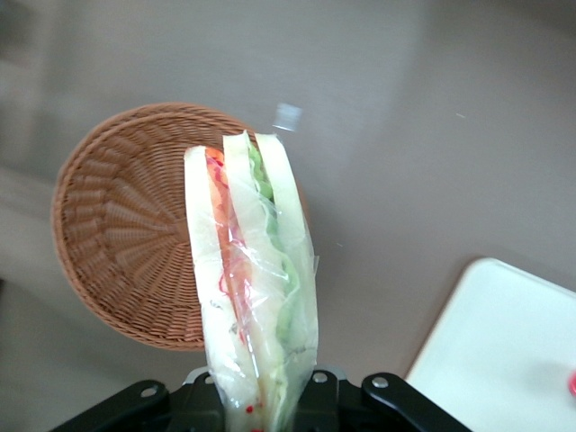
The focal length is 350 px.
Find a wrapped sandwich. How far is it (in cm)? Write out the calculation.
Location: (252, 288)
Endpoints: (197, 290), (315, 274)
Size in pixels = √((315 - 197)² + (290 - 274)²) = 119 px
Real size ≈ 4.5 cm
Depth = focal length × real size / size in pixels = 350 × 4.5 / 119 = 13.2 cm
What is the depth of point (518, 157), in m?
0.446
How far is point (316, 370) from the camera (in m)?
0.118
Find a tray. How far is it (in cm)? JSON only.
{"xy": [504, 351], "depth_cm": 50.0}
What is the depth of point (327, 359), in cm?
50.0
